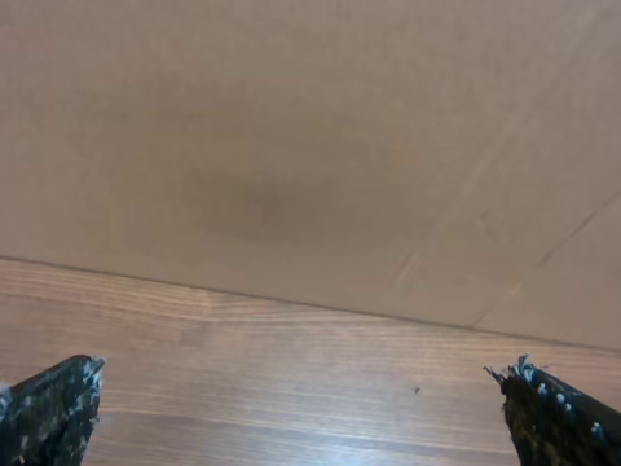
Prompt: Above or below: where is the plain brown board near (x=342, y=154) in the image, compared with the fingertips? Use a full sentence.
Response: The plain brown board near (x=342, y=154) appears above the fingertips in the image.

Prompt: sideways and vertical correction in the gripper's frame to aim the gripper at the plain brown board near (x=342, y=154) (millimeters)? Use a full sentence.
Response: It's 30 mm to the right and 29 mm down in the gripper's frame.

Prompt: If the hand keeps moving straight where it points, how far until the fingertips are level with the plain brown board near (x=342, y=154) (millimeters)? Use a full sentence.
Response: Along the gripper's pointing direction, the plain brown board near (x=342, y=154) lies ahead of the fingertips by 296 mm.

